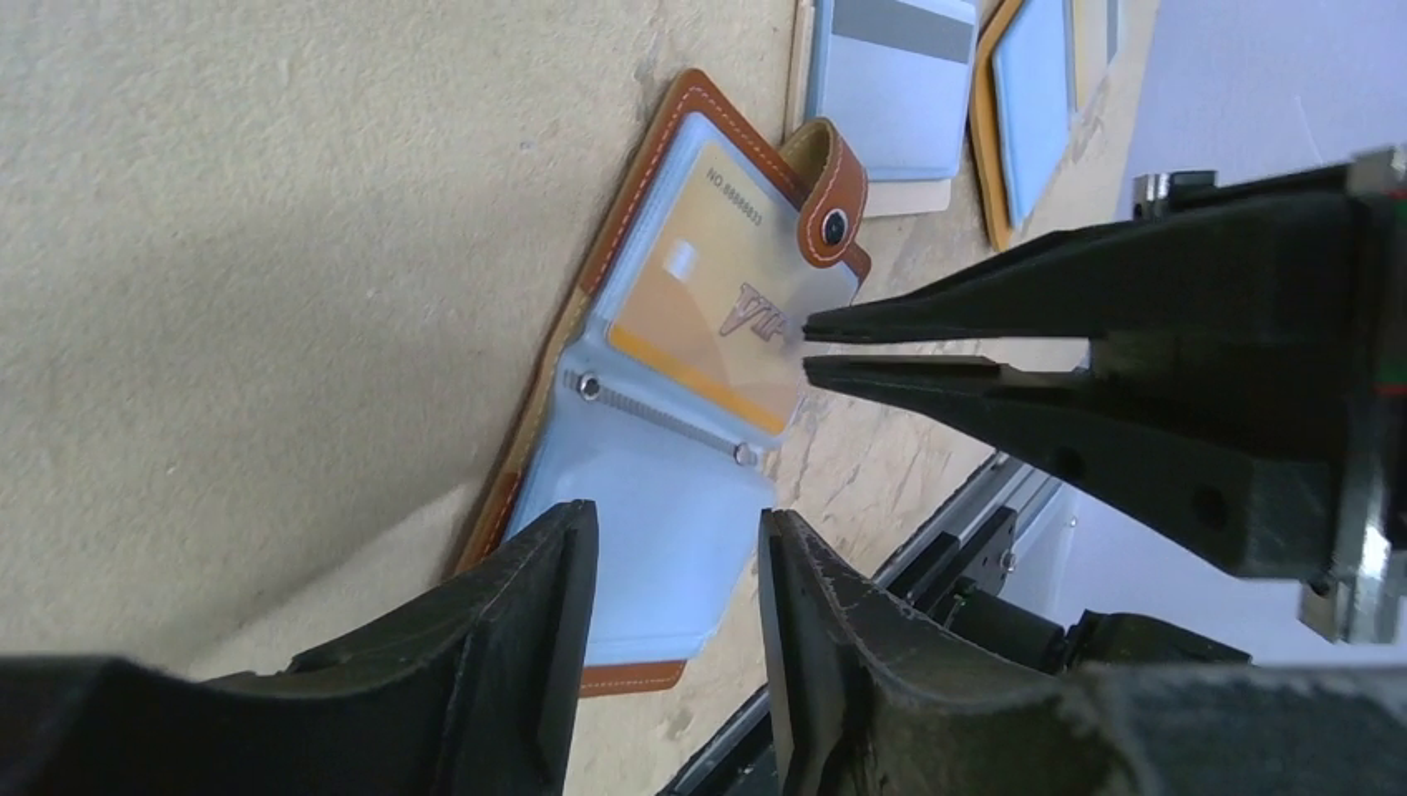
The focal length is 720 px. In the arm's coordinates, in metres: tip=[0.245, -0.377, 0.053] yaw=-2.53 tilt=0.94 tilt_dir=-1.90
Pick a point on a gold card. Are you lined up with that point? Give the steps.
Gold card: pixel (725, 297)
Going straight down, the gripper lands at: (577, 475)
Error right in the image ≈ 0.049 m
Error up in the image ≈ 0.035 m
Image right, in the arm's axes = (cos(yaw), sin(yaw)) = (cos(-2.53), sin(-2.53)) = (-0.819, -0.574)
Image up, in the arm's axes = (-sin(yaw), cos(yaw)) = (0.574, -0.819)
Move = error right · image right + error up · image up = 0.049 · (-0.819, -0.574) + 0.035 · (0.574, -0.819) = (-0.020, -0.057) m
Goal = tip + move = (0.245, -0.377) + (-0.020, -0.057) = (0.225, -0.434) m
Length of the move = √((-0.020)² + (-0.057)²) = 0.060 m
Lined up (within 0.02 m)? 0.060 ≥ 0.02, so no
